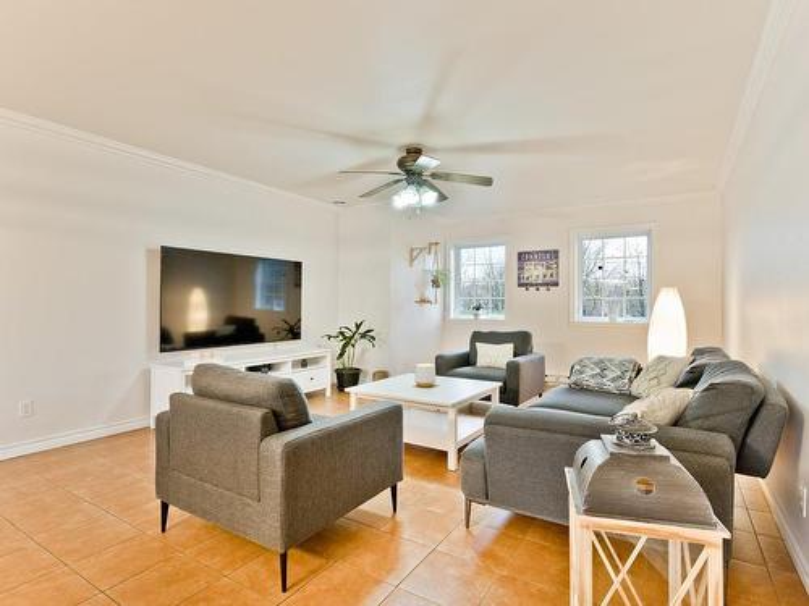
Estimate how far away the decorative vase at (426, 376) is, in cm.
377.5
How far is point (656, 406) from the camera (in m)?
1.97
